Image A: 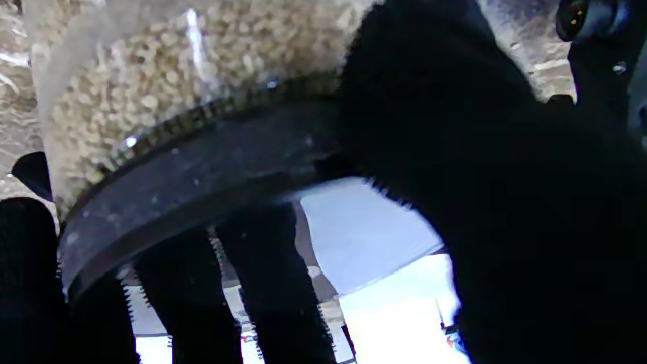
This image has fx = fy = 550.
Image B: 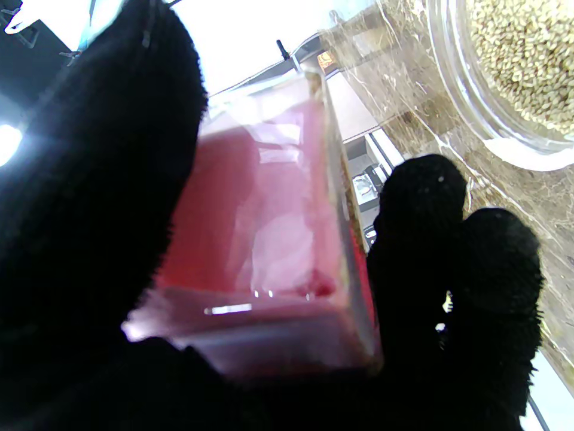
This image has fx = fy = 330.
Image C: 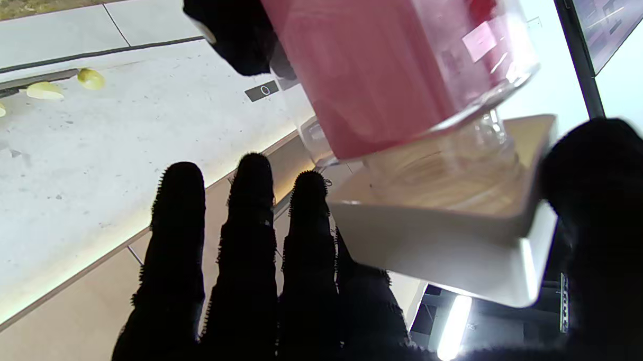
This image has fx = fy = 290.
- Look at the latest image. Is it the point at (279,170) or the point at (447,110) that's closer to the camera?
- the point at (447,110)
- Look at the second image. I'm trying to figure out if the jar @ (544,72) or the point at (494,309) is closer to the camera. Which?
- the point at (494,309)
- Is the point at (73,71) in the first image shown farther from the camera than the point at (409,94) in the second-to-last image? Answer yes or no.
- no
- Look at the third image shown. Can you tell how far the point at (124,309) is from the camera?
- 0.450 m
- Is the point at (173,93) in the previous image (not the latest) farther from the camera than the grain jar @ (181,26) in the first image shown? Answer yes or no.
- no
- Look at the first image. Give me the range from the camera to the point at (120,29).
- 0.091 m
